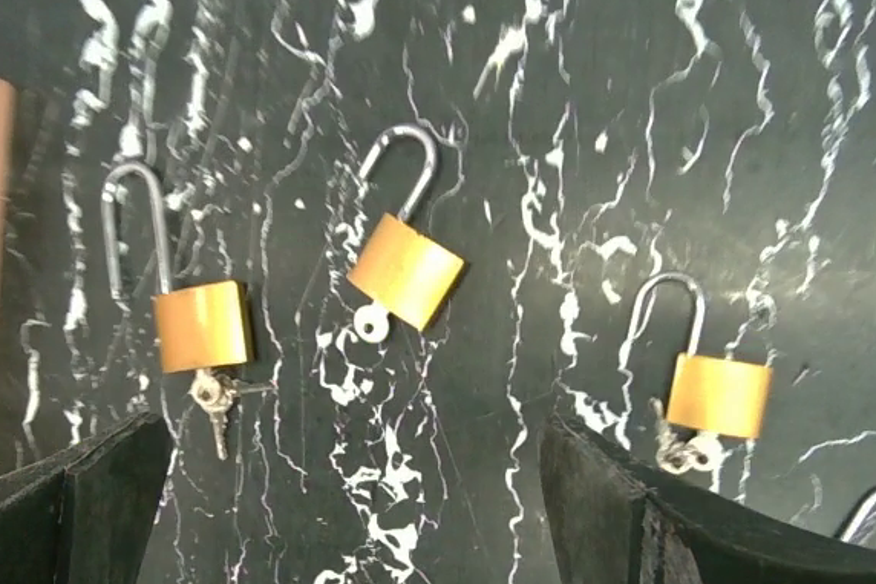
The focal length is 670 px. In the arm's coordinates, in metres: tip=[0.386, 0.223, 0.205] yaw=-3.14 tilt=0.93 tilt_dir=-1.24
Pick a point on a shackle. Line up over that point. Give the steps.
Shackle: pixel (132, 167)
Spot straight below the gripper: (516, 382)
Offset right in the picture: about -0.224 m
Offset up in the picture: about 0.122 m
Picture right, in the arm's axes = (cos(yaw), sin(yaw)) = (cos(-3.14), sin(-3.14)) = (-1.000, -0.002)
Picture up, in the arm's axes = (-sin(yaw), cos(yaw)) = (0.002, -1.000)
Move = offset right * picture right + offset up * picture up = -0.224 * (-1.000, -0.002) + 0.122 * (0.002, -1.000) = (0.224, -0.122) m
New position = tip + move = (0.386, 0.223) + (0.224, -0.122) = (0.610, 0.101) m
Distance to move = sqrt(0.224^2 + (-0.122)^2) = 0.255 m
Lined up to begin with (within 0.02 m)? 0.255 >= 0.02, so no
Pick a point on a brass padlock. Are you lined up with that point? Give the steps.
Brass padlock: pixel (204, 339)
Spot straight below the gripper: (516, 382)
Offset right in the picture: about -0.166 m
Offset up in the picture: about 0.021 m
Picture right, in the arm's axes = (cos(yaw), sin(yaw)) = (cos(-3.14), sin(-3.14)) = (-1.000, -0.002)
Picture up, in the arm's axes = (-sin(yaw), cos(yaw)) = (0.002, -1.000)
Move = offset right * picture right + offset up * picture up = -0.166 * (-1.000, -0.002) + 0.021 * (0.002, -1.000) = (0.166, -0.021) m
New position = tip + move = (0.386, 0.223) + (0.166, -0.021) = (0.552, 0.202) m
Distance to move = sqrt(0.166^2 + (-0.021)^2) = 0.167 m
Lined up (within 0.02 m)? 0.167 >= 0.02, so no
